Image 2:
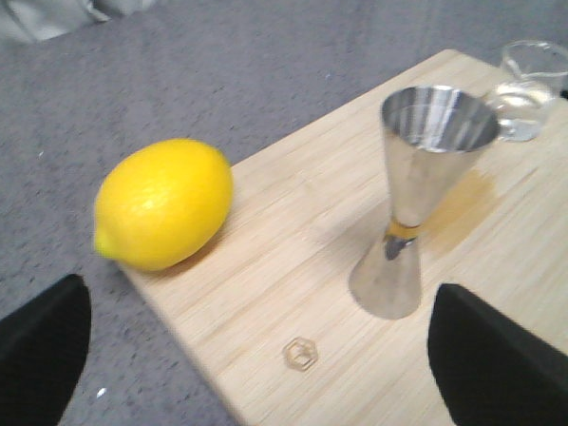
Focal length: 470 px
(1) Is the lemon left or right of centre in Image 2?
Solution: Left
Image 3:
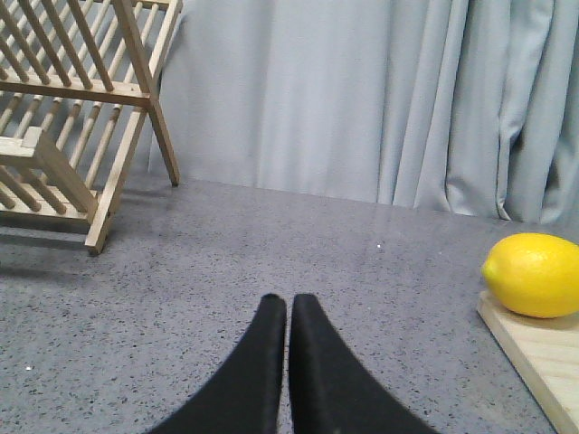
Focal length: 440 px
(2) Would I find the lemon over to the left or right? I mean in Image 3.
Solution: Right
